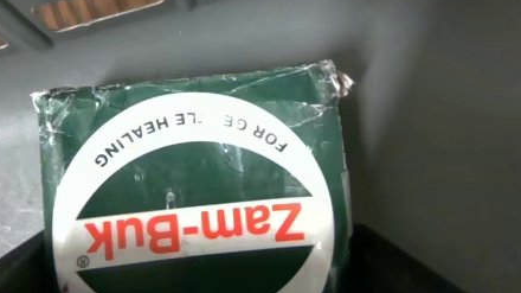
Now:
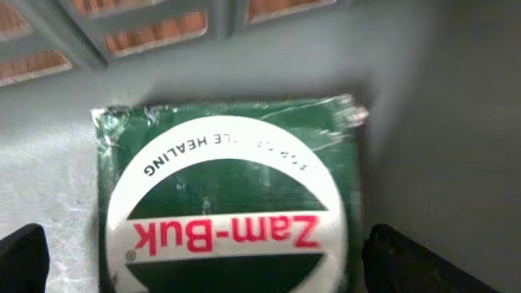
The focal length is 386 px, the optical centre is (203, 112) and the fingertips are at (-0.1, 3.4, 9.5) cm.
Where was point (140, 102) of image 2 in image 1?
[98, 85]
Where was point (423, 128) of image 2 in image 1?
[424, 105]
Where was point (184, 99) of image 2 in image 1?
[149, 79]
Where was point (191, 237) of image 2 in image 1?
[154, 236]
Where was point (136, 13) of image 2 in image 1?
out of view
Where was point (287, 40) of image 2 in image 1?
[264, 10]
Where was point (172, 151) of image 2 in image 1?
[127, 136]
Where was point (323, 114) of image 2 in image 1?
[301, 84]
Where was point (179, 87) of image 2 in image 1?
[144, 66]
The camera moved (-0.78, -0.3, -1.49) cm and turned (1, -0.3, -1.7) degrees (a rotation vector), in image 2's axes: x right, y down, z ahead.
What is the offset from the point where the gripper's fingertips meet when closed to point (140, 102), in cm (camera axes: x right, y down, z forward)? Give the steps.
Same point in image 1: (98, 85)
Lens distortion: small
Corrected for the turn = (98, 85) rotated by (-1, 0.3, 1.7) degrees = (101, 89)
Parallax in x = 101 - 140 = -39 px
Pixels from centre = 101 - 203 = -102 px
Depth = (focal length · move right - pixels from centre · move ahead) / parallax = (386 · (-0.78) - (-102) · (-1.49)) / (-39) = (-301.08 - 151.98) / (-39) = -453.06 / (-39) = 11.6 cm
Right of the camera = (x - centre x) · depth / focal length = (140 - 203) · 11.6 / 386 = -1.9 cm
Down from the camera = (y - centre y) · depth / focal length = (102 - 112) · 11.6 / 386 = -0.3 cm
From the fingertips = (right, down, depth) - fingertips = (-1.9, -0.3, 11.6) - (-0.1, 3.4, 9.5) = (-1.8, -3.7, 2.1) cm
Between the fingers? no
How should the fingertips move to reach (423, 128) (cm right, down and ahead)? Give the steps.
Same point in image 1: (424, 105)
Lens distortion: small
Corrected for the turn = (424, 105) rotated by (-1, 0.3, 1.7) degrees = (427, 118)
Parallax in y = 118 - 128 = -10 px
Pixels from centre = 118 - 112 = 6 px
Depth = (focal length · move down - pixels from centre · move ahead) / parallax = (386 · (-0.3) - 6 · (-1.49)) / (-10) = (-115.8 - (-8.94)) / (-10) = -106.86 / (-10) = 10.7 cm
Right of the camera = (x - centre x) · depth / focal length = (423 - 203) · 10.7 / 386 = 6.1 cm
Down from the camera = (y - centre y) · depth / focal length = (128 - 112) · 10.7 / 386 = 0.4 cm
From the fingertips = (right, down, depth) - fingertips = (6.1, 0.4, 10.7) - (-0.1, 3.4, 9.5) = (6.2, -3.0, 1.2) cm
Between the fingers? no
